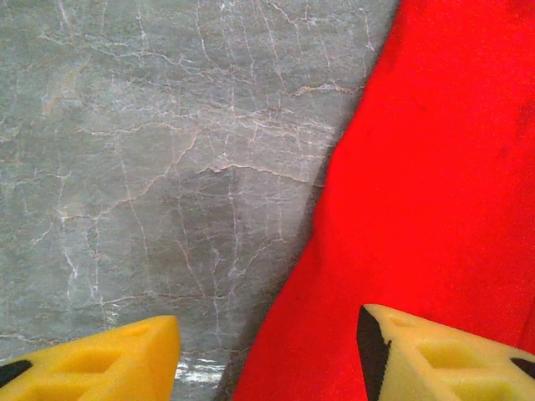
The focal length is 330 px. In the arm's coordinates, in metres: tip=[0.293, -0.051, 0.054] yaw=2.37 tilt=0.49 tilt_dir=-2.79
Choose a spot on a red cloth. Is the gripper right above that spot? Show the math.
Red cloth: pixel (424, 217)
Where the gripper would land: (244, 283)
Gap right in the picture ≈ 0.082 m
Gap up in the picture ≈ 0.026 m
Picture right, in the arm's axes = (cos(yaw), sin(yaw)) = (cos(2.37), sin(2.37)) = (-0.717, 0.697)
Picture up, in the arm's axes = (-sin(yaw), cos(yaw)) = (-0.697, -0.717)
Move = gap right × picture right + gap up × picture up = 0.082 × (-0.717, 0.697) + 0.026 × (-0.697, -0.717) = (-0.077, 0.039) m
Goal = tip + move = (0.293, -0.051) + (-0.077, 0.039) = (0.216, -0.012) m
Length of the move = √((-0.077)² + 0.039²) = 0.086 m
Lined up (within 0.02 m)? 0.086 ≥ 0.02, so no
